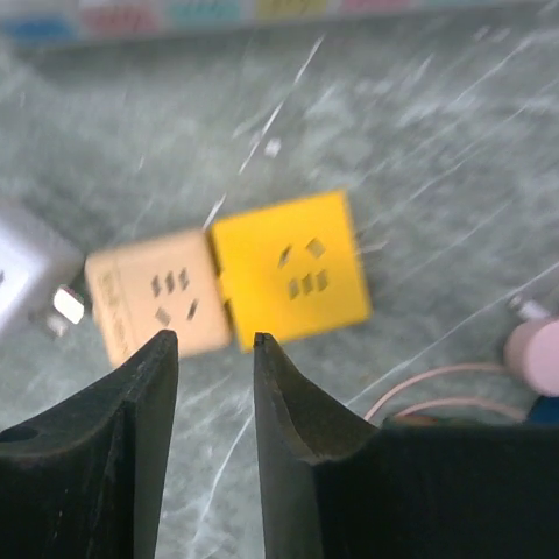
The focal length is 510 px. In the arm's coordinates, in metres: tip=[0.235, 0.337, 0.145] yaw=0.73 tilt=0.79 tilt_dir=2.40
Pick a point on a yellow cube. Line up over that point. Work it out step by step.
Yellow cube: pixel (294, 285)
Spot straight below the gripper: (238, 303)
Offset right in the picture ≈ 0.025 m
Offset up in the picture ≈ 0.008 m
Picture right, in the arm's axes = (cos(yaw), sin(yaw)) = (cos(0.73), sin(0.73)) = (0.745, 0.667)
Picture up, in the arm's axes = (-sin(yaw), cos(yaw)) = (-0.667, 0.745)
Move = offset right × picture right + offset up × picture up = 0.025 × (0.745, 0.667) + 0.008 × (-0.667, 0.745) = (0.013, 0.023) m
Goal = tip + move = (0.235, 0.337) + (0.013, 0.023) = (0.248, 0.360) m
Distance to move = √(0.013² + 0.023²) = 0.026 m
Already lined up (within 0.02 m)? 0.026 ≥ 0.02, so no
